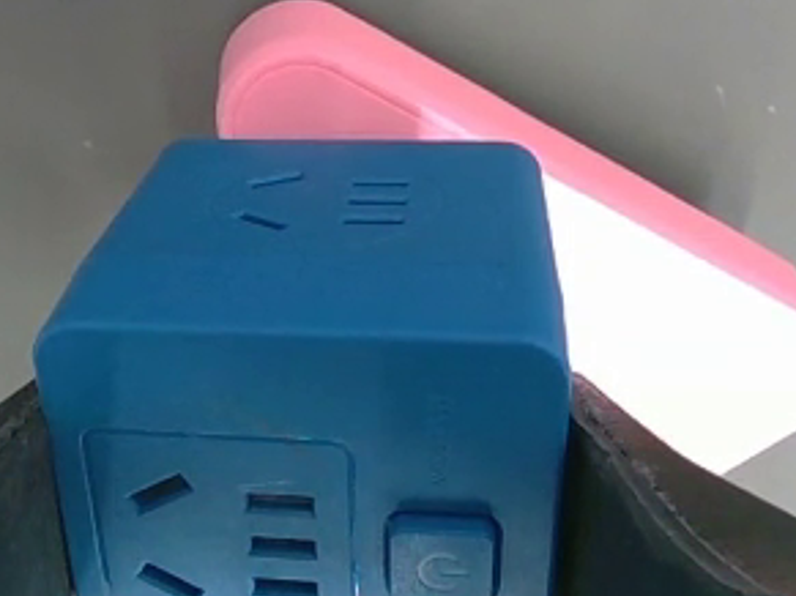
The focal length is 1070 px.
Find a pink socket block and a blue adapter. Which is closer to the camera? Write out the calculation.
Pink socket block: at (701, 329), depth ≈ 19.8 cm
Blue adapter: at (299, 356), depth ≈ 11.0 cm
Compare the depths: 11.0 < 19.8
Closer: blue adapter
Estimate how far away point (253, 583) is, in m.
0.12
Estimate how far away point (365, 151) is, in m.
0.15
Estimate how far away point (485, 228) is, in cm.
12.9
